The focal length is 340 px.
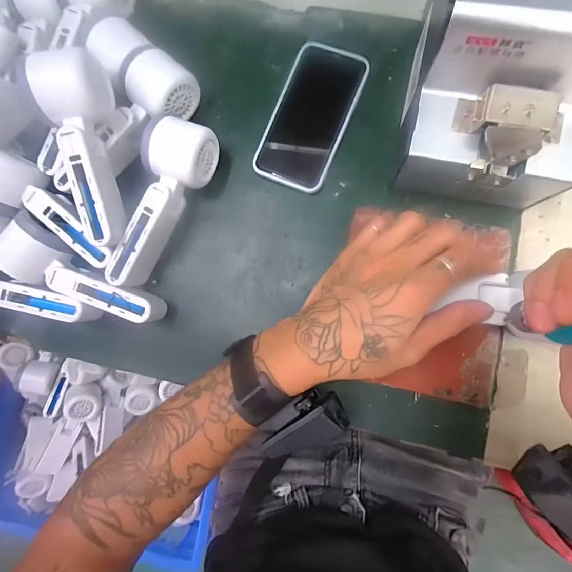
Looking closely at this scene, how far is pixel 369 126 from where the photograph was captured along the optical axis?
33.7 centimetres

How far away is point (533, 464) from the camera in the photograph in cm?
21.9

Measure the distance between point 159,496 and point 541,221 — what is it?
39.9cm

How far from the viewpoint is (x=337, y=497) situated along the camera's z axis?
1.350 ft

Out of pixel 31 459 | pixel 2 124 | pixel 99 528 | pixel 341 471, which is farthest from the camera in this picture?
pixel 31 459

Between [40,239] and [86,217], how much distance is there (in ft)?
0.180

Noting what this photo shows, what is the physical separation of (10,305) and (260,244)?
0.236 meters

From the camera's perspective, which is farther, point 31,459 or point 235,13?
point 31,459

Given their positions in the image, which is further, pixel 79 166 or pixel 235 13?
pixel 235 13

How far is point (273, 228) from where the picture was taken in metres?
0.342

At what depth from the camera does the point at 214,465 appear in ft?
0.898

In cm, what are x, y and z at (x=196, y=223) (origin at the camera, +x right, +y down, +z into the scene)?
(-9.1, -6.4, 34.9)

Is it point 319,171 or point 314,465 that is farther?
point 314,465

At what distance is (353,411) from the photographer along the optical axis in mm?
325

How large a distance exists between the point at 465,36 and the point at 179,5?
1.023ft

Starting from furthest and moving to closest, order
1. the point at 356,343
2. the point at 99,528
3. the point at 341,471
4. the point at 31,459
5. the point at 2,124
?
the point at 31,459 → the point at 341,471 → the point at 2,124 → the point at 99,528 → the point at 356,343

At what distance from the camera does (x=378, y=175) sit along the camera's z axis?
0.332 meters

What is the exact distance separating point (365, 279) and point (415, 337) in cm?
5.4

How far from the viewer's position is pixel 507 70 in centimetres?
23.1

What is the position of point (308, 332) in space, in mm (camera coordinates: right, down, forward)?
(16, 33, 248)

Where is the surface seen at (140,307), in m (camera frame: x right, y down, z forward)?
(-0.130, 0.019, 0.313)

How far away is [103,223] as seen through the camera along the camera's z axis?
29.7 cm

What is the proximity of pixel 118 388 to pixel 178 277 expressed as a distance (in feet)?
1.392
